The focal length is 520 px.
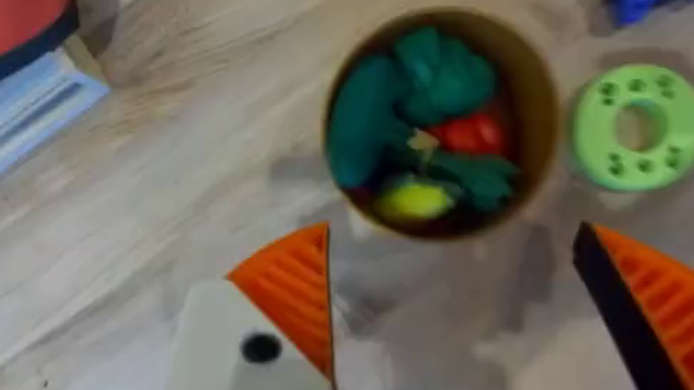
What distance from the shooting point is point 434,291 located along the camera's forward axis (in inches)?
15.69

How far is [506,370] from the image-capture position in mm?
393

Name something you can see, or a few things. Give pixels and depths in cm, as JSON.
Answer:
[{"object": "bucket", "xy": [442, 120], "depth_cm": 32.9}]

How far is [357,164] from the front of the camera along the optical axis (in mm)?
311

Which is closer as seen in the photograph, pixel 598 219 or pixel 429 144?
pixel 429 144

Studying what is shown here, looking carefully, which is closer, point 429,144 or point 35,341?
point 429,144

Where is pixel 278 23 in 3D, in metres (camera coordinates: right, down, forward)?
(-0.054, -0.133, 0.414)

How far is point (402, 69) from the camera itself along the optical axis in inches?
12.90

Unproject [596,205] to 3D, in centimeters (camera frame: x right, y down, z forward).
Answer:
(18.5, 0.8, 39.6)

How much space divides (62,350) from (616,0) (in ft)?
1.65

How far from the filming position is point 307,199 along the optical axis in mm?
407

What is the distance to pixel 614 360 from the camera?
39.0 cm

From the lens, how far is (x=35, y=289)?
1.358 feet

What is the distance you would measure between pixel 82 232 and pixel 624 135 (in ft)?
1.39

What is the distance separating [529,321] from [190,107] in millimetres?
309

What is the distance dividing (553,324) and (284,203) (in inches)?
8.77

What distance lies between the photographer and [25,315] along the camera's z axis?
41.3 cm

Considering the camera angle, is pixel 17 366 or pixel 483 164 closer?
pixel 483 164
